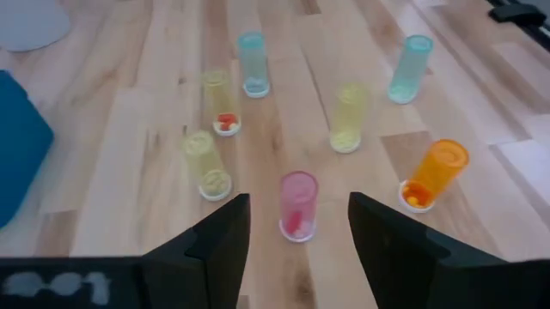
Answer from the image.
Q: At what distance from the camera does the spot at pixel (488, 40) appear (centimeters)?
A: The spot at pixel (488, 40) lies at roughly 33.2 cm from the camera.
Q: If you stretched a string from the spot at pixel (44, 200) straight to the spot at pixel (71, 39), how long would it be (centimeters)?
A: Going straight from the spot at pixel (44, 200) to the spot at pixel (71, 39) covers 25.8 cm.
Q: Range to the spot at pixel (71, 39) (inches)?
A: The spot at pixel (71, 39) has a depth from the camera of 14.8 in.
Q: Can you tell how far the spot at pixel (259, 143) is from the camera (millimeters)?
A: Relative to the camera, the spot at pixel (259, 143) sits at a depth of 257 mm.
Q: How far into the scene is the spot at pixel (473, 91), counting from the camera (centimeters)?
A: The camera sees the spot at pixel (473, 91) at a depth of 28.5 cm.
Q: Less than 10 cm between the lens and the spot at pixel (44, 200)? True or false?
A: false
